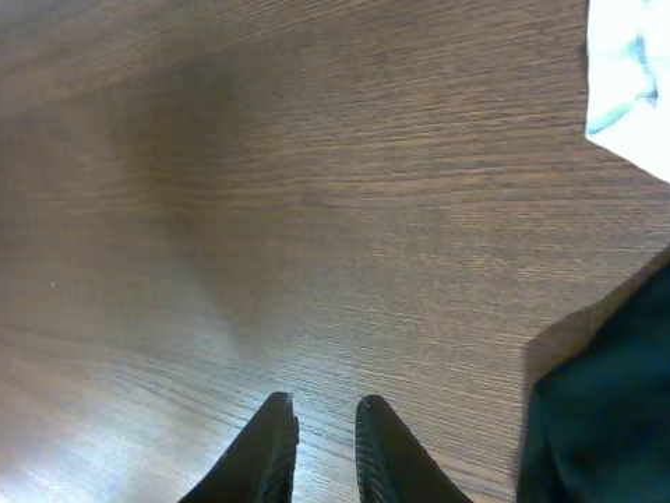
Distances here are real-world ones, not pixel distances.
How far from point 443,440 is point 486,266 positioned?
0.104 metres

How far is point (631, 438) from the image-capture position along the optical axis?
189mm

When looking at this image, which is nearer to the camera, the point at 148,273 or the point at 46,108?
the point at 148,273

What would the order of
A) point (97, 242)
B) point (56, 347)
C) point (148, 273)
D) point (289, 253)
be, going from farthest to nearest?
point (56, 347) → point (97, 242) → point (148, 273) → point (289, 253)

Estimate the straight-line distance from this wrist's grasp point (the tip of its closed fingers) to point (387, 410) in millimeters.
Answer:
19

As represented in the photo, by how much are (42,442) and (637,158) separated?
659mm

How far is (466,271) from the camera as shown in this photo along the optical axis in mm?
233

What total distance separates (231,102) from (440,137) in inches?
5.74

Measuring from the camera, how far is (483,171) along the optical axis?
0.725ft

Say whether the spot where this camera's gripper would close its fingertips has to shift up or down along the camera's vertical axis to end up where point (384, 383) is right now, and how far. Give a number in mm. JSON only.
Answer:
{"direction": "down", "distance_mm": 44}

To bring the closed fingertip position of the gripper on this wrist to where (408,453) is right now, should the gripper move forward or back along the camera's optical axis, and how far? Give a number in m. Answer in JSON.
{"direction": "back", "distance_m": 0.028}

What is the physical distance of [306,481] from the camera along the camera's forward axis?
31.7 cm

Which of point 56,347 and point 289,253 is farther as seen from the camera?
point 56,347

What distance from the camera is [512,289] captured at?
8.77 inches

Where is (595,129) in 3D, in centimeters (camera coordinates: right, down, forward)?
(11.0, -5.1, 19.2)

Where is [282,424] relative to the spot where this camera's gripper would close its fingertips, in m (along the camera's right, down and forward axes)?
(-0.007, -0.005, -0.017)

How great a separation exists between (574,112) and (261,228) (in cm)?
19.0

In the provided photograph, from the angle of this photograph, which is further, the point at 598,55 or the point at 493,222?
the point at 493,222

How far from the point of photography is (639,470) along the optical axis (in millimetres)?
186

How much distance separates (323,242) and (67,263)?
30.8 centimetres

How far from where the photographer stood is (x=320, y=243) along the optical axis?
27.9 cm

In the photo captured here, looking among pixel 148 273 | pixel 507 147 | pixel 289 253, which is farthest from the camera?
pixel 148 273

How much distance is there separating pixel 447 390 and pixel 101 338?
1.119ft

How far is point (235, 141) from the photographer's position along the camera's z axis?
0.988ft

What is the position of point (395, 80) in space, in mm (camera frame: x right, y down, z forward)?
(32, -89, 236)

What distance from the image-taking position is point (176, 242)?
349 mm

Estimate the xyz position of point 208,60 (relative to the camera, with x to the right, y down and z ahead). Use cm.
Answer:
(-8.5, -12.9, 30.2)
